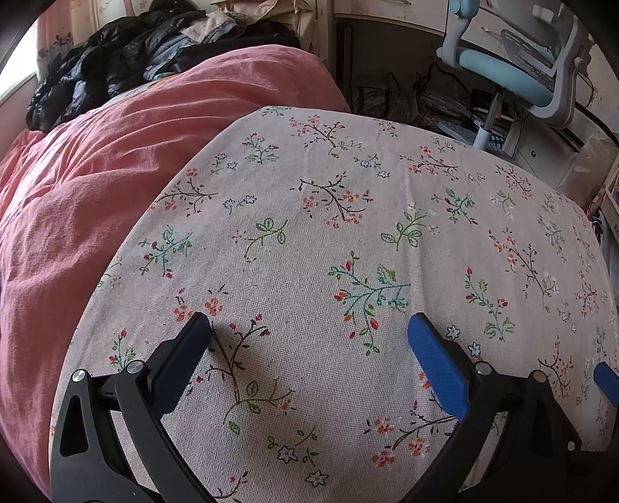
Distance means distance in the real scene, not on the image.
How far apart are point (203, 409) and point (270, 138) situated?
20.8cm

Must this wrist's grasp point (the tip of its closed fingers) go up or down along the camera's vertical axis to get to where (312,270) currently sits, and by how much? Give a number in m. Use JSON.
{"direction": "up", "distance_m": 0.025}

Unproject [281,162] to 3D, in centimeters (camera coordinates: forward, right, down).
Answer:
(17.6, -2.1, -6.9)

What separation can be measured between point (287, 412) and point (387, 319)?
64 millimetres

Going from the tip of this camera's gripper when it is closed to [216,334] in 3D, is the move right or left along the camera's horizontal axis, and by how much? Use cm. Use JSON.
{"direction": "left", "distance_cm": 4.4}

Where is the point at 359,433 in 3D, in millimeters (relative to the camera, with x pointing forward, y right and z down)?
(78, 22, 77)

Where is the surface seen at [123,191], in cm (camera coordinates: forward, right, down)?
(13.9, -14.3, -4.6)

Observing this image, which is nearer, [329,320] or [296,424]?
[296,424]

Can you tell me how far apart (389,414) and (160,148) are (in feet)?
0.802

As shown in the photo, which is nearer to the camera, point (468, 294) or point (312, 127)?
point (468, 294)

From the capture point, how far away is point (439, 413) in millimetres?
78

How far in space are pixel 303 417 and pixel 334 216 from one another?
11.3cm

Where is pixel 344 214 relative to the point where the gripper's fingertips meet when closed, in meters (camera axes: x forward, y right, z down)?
(0.016, 0.023, -0.058)

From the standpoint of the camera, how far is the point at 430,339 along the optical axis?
0.272ft

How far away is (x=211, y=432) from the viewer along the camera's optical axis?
0.247 ft

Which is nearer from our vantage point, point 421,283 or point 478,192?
point 421,283

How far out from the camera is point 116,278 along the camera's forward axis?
0.114m

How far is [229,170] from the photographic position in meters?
0.171

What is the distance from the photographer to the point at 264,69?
0.283m

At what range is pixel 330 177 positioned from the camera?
0.546 feet

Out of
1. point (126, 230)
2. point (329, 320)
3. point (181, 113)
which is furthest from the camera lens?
point (181, 113)

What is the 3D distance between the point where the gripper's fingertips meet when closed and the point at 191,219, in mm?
95

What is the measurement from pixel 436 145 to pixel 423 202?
9.3cm

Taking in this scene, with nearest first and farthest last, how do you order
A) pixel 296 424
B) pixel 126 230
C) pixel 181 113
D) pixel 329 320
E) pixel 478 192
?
pixel 296 424 → pixel 329 320 → pixel 126 230 → pixel 478 192 → pixel 181 113

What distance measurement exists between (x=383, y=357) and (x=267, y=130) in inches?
8.25

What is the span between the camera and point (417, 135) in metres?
0.203

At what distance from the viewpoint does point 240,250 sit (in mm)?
131
